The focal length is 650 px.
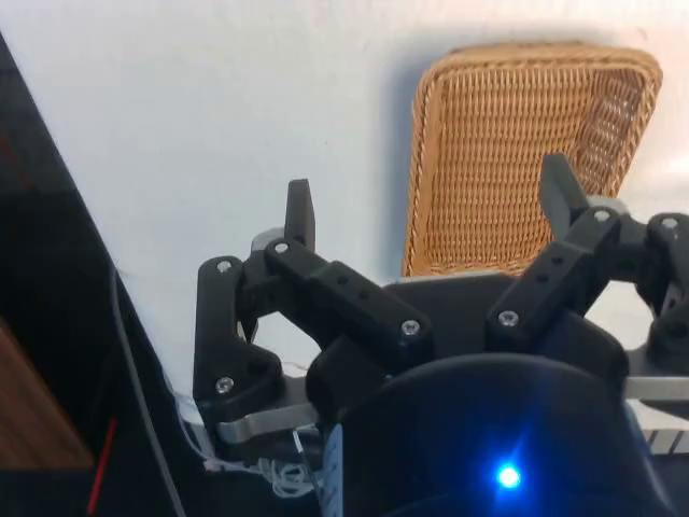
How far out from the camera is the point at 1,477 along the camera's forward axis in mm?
1589

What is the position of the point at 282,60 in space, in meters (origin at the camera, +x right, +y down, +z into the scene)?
(-0.055, -0.179, 0.563)

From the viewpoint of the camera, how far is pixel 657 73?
511 mm

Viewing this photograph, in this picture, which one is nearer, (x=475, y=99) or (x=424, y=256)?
(x=475, y=99)

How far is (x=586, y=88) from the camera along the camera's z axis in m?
0.57

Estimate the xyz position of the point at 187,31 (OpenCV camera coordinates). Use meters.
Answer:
(-0.131, -0.197, 0.546)

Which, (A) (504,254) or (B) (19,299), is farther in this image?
(B) (19,299)

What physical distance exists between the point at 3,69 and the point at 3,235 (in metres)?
0.42

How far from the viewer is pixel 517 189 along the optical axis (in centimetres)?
64.4

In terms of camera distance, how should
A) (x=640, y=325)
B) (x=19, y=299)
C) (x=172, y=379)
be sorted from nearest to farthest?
1. (x=640, y=325)
2. (x=172, y=379)
3. (x=19, y=299)

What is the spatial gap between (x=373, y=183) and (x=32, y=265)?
1.31 meters

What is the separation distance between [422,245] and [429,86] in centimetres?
20.1

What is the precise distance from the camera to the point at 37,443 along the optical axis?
1.50m

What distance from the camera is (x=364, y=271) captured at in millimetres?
747

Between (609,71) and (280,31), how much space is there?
0.897 feet

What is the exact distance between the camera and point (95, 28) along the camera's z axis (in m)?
0.55

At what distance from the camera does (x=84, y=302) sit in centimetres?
175.9

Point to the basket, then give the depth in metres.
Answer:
[431,129], 0.549 metres
